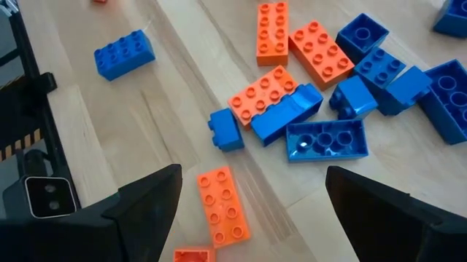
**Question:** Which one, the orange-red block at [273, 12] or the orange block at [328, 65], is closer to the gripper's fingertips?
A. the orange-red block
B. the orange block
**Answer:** B. the orange block

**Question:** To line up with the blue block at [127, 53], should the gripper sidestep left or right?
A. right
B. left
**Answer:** B. left

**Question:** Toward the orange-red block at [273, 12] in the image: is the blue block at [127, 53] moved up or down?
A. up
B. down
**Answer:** A. up

